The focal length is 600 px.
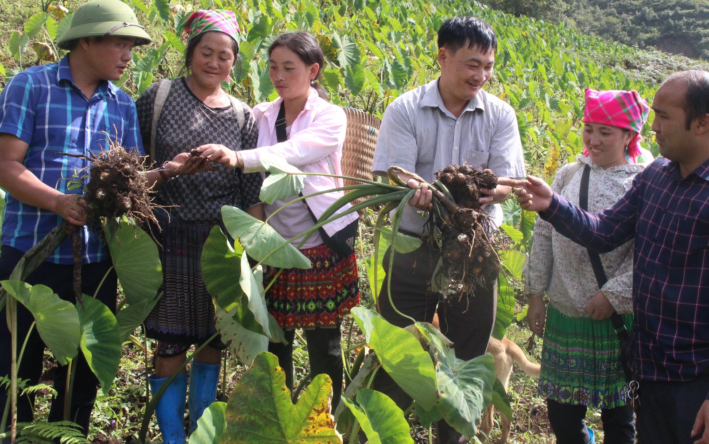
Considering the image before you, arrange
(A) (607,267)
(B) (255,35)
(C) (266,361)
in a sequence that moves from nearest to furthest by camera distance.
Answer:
(C) (266,361), (A) (607,267), (B) (255,35)

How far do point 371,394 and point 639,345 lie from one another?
84 centimetres

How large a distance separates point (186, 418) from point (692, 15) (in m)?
41.7

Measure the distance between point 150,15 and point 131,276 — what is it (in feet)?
13.6

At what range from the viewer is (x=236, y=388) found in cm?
133

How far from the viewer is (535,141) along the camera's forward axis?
19.1 ft

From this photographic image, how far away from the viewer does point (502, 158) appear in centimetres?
205

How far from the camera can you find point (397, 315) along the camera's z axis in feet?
6.87

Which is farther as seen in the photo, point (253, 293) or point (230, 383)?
point (230, 383)

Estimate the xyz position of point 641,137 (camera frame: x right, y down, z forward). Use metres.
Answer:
(4.00, -1.18, 8.22)

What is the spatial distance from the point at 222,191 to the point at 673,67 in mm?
22118

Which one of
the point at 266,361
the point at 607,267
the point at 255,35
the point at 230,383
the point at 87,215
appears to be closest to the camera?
the point at 266,361

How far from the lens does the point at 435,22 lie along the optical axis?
10783 mm

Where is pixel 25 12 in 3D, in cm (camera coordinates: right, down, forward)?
(-286, -182, 527)

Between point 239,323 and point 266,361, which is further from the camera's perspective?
point 239,323

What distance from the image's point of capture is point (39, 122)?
1769 millimetres

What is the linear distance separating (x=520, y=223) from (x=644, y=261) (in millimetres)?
1596

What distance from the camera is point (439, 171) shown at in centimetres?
178

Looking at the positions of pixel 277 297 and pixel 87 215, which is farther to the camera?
pixel 277 297

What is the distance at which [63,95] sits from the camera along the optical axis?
180cm

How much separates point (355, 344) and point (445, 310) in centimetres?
85

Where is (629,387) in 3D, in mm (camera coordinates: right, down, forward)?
(826, 494, 1801)

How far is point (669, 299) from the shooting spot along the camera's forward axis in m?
1.62
